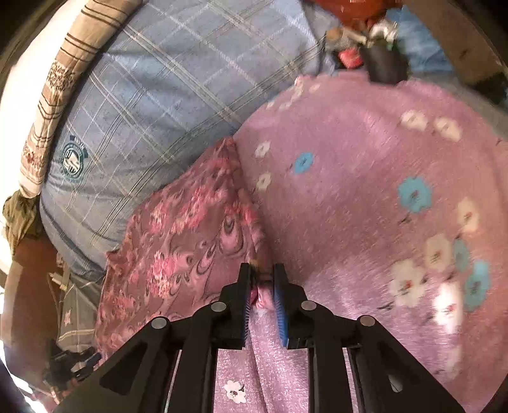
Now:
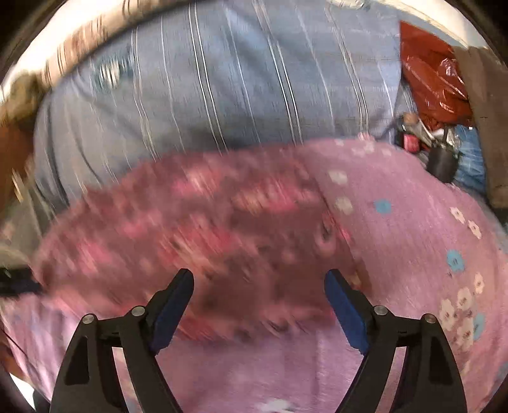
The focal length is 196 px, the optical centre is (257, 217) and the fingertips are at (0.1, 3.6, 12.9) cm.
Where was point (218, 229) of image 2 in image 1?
[166, 258]
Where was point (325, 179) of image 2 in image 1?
[251, 160]
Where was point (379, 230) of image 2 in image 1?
[296, 197]
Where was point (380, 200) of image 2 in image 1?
[300, 157]
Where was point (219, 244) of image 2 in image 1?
[170, 269]
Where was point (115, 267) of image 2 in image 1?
[133, 307]
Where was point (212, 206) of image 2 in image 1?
[163, 239]
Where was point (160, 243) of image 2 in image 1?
[148, 280]
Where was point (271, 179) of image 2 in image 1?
[194, 194]
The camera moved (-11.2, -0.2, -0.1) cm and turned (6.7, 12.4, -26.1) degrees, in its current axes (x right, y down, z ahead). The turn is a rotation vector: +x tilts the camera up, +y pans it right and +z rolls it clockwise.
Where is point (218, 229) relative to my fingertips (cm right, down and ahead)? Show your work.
Same point in image 1: (166, 258)
Lens distortion: too large to triangulate
Depth by eye ~ 16.2 cm
Right of the camera = (x - centre x) * depth / focal length = (218 - 257) * 16.2 / 196 = -3.2 cm
Down from the camera = (y - centre y) * depth / focal length = (229 - 217) * 16.2 / 196 = 1.0 cm
From the fingertips = (right, down, depth) - fingertips = (-3.2, 1.0, 16.2) - (0.1, 3.6, 12.9) = (-3.3, -2.6, 3.3) cm
If I closed now, would that point be between the fingertips? no
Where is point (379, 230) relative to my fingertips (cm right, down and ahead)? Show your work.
Same point in image 1: (296, 197)
Lens distortion: too large to triangulate
Depth by eye ~ 15.4 cm
Right of the camera ~ 11.2 cm
Down from the camera ~ 1.2 cm
From the fingertips = (right, down, depth) - fingertips = (11.2, 1.2, 15.4) - (0.1, 3.6, 12.9) = (11.1, -2.4, 2.5) cm
If I closed now, would that point be between the fingertips? no
